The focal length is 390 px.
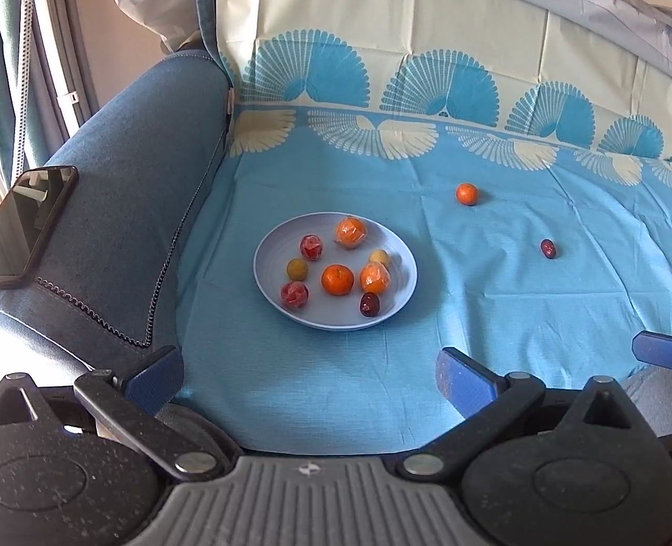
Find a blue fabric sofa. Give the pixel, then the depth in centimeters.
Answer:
(136,179), 38.6 centimeters

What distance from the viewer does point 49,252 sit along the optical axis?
0.887 ft

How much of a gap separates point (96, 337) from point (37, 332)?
0.05m

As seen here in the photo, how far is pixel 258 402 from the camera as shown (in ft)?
1.19

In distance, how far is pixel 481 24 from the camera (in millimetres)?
659

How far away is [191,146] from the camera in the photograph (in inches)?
20.62

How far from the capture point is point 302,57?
27.12 inches

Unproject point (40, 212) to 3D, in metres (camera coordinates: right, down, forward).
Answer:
(-0.277, -0.055, 0.286)

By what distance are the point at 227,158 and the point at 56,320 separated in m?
0.50

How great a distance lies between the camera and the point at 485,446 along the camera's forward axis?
0.07m

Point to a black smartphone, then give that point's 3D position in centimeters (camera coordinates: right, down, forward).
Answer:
(21, 226), at (-28.7, -4.0, 26.8)

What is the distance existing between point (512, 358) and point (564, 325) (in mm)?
106

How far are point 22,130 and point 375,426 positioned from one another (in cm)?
80.6

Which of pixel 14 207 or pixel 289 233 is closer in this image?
pixel 14 207

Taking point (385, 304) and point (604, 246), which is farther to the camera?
point (604, 246)

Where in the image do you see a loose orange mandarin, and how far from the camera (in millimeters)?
[467, 194], 603 millimeters

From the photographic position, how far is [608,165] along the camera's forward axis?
759 mm

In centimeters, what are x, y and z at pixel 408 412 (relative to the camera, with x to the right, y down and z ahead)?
(7.4, 14.0, 37.0)

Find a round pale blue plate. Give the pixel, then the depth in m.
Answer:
[271, 247], 0.489 m

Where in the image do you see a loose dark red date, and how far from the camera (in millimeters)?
[547, 249], 535 millimeters

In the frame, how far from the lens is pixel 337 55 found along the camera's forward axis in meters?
0.69

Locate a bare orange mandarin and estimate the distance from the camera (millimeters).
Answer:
[337,280], 449 millimeters

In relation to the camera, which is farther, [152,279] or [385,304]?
[385,304]
